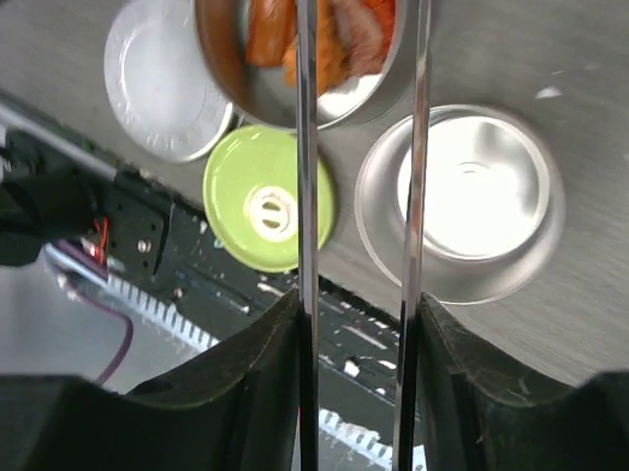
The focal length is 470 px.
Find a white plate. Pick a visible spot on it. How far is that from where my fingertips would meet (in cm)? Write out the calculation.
Where the fingertips would meet: at (359, 301), depth ≈ 14.9 cm
White plate: at (168, 103), depth ≈ 37.4 cm
Forward = object depth - fingertip depth = 37.4 - 14.9 = 22.5 cm
Right of the fingertips ≈ -15.5 cm
Down from the fingertips ≈ -13.0 cm
Distance = √(forward² + right² + down²) = √(22.5² + (-15.5)² + (-13.0)²) = 30.3 cm
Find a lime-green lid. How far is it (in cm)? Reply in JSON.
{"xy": [250, 173], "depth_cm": 36.7}
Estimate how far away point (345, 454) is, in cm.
42.1
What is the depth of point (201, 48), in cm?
29.6
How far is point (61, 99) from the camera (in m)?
0.43
